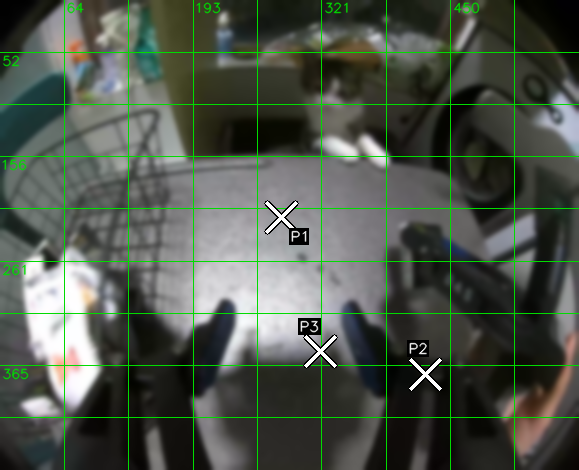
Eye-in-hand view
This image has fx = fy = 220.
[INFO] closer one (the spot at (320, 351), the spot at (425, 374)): the spot at (425, 374)
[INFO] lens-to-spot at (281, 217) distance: 23.5 cm
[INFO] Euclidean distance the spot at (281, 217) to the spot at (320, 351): 14.3 cm
